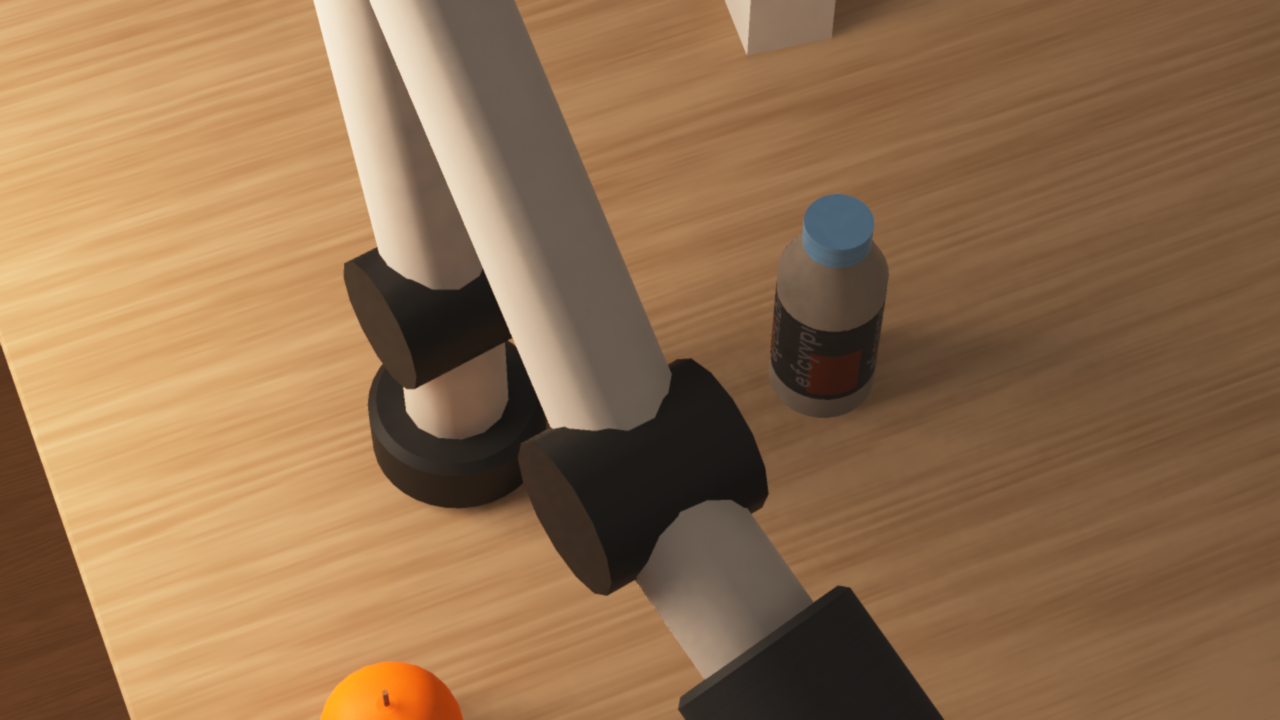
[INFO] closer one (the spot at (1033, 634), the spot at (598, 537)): The spot at (598, 537).
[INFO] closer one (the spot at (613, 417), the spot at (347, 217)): The spot at (613, 417).
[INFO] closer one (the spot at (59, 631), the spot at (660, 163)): The spot at (660, 163).
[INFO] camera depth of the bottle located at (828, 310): 1116 mm.
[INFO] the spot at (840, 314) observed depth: 1117 mm.
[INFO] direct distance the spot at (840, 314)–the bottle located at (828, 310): 6 mm.
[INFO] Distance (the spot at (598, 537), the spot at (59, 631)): 1193 mm.
